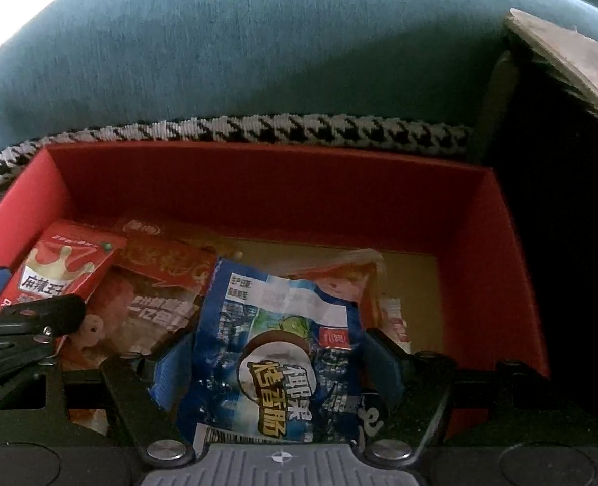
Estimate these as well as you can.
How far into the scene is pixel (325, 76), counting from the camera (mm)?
About 196 mm
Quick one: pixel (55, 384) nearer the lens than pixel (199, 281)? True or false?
True
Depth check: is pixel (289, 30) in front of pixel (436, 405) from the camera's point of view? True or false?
False
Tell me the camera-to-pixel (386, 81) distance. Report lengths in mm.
About 201 mm
